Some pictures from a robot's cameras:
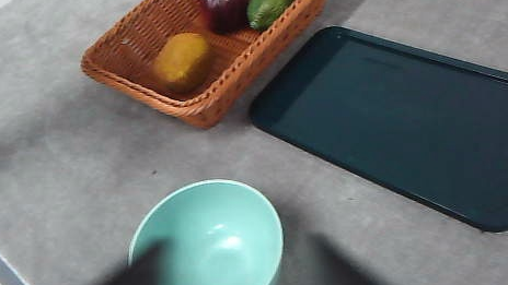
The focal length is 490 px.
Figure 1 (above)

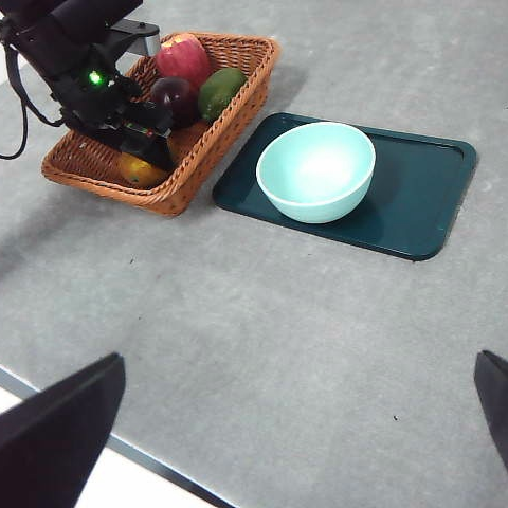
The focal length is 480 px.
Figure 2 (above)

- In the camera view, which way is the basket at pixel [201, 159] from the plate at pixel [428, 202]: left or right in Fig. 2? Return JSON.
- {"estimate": "left"}
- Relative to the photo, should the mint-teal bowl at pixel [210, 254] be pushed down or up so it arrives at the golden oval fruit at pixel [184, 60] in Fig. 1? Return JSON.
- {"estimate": "up"}
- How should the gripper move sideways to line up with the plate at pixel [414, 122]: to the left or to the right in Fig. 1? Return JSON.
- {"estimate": "right"}
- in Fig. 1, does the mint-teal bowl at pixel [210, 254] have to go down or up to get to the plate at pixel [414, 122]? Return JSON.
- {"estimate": "up"}
